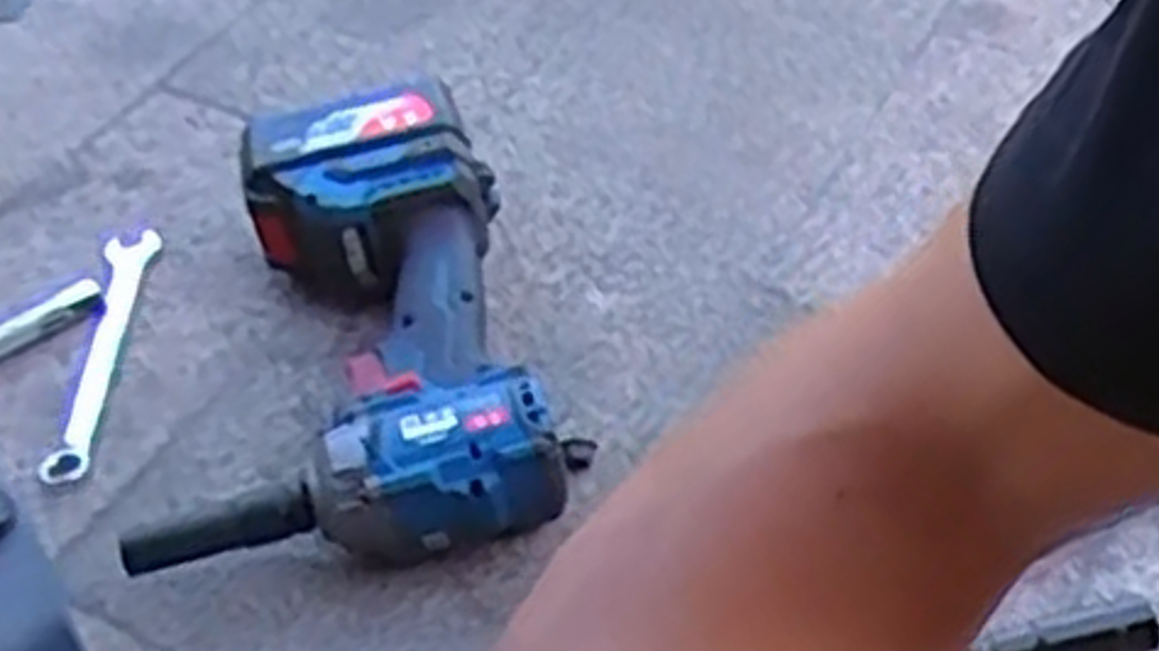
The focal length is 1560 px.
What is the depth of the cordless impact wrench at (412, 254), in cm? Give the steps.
Edges: (378, 88), (375, 568)
Physical size across the view ≈ 22.6 cm
Apparent size = √((378 − 375)² + (568 − 88)²) = 480 px
Depth = focal length × physical size / apparent size = 1560 × 22.6 / 480 = 73.5 cm
